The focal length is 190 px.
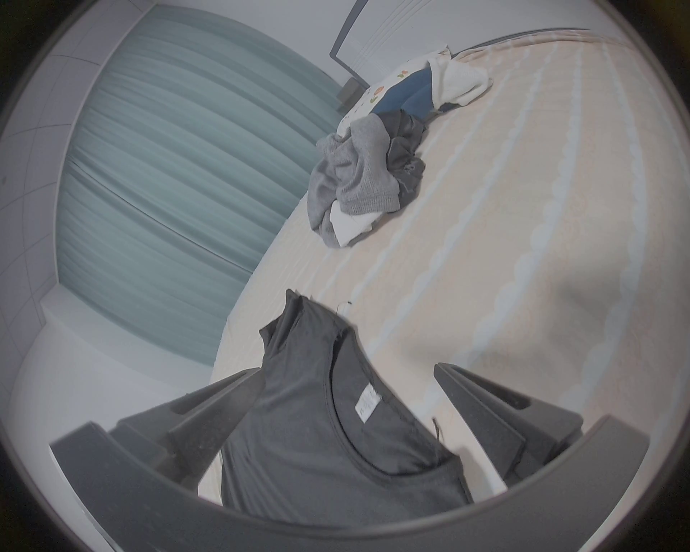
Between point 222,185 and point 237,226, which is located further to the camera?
point 237,226

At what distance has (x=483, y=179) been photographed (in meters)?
0.161

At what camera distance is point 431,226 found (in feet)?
0.645

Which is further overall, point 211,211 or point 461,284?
point 211,211

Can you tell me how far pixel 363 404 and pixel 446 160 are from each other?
1.065ft

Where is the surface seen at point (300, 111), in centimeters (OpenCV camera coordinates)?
(-32.7, -123.4, 109.4)

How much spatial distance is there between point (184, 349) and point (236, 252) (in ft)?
5.090

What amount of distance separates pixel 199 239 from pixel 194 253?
0.454 feet

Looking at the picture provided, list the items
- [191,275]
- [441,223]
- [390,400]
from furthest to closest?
[191,275], [441,223], [390,400]

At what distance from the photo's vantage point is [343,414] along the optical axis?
0.538ft

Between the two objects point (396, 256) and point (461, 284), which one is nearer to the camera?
point (461, 284)

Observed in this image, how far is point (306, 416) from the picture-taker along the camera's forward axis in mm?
198

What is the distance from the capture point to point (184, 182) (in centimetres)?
105.7

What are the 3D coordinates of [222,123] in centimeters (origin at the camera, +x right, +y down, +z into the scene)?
(-87.9, -110.2, 95.1)

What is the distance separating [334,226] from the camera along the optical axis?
31.2 cm

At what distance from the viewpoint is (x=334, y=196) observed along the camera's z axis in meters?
0.324

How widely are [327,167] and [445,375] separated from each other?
35.2 centimetres

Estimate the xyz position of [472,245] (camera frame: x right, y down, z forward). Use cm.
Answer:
(11.6, -2.8, 14.7)

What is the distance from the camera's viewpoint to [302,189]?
1384mm

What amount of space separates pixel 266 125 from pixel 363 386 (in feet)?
5.320

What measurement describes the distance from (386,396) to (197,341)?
2487 millimetres

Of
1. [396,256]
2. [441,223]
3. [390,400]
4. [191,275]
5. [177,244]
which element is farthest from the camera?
[191,275]

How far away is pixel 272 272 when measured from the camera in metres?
0.713
